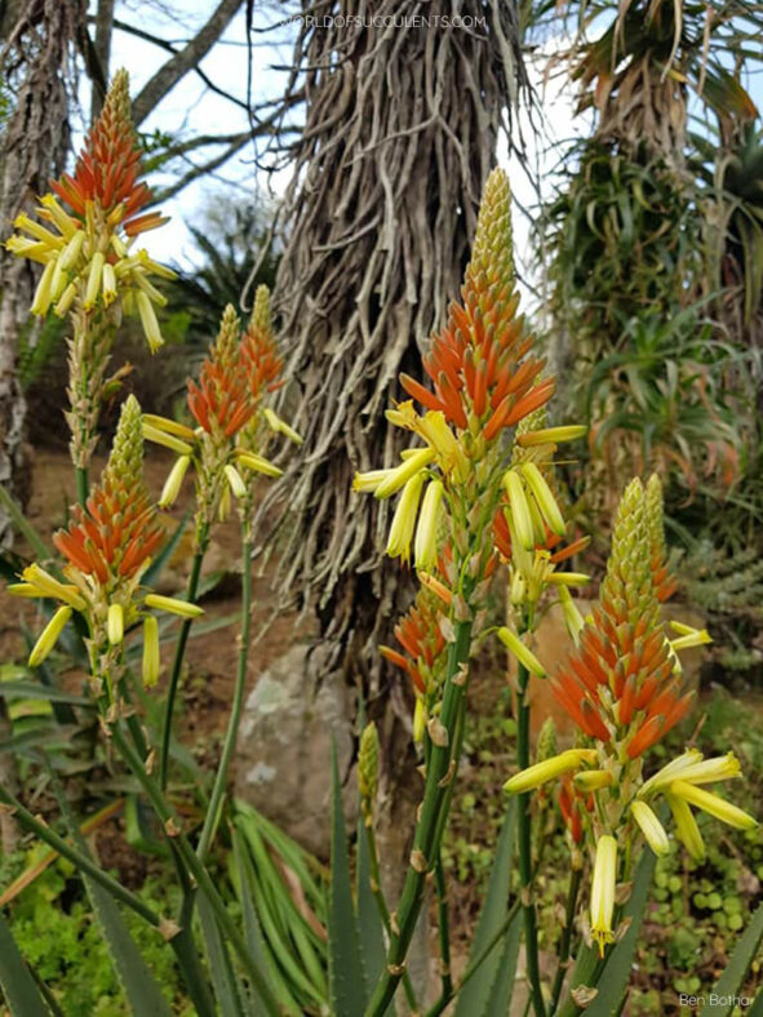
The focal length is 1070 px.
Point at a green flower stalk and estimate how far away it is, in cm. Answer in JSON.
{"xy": [221, 449], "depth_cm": 51.8}
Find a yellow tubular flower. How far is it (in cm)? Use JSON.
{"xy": [603, 891], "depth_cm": 34.9}
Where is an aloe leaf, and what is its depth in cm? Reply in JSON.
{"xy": [489, 927], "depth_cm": 55.4}
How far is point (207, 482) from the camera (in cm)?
51.6
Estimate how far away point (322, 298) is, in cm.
72.3
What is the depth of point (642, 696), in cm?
35.7
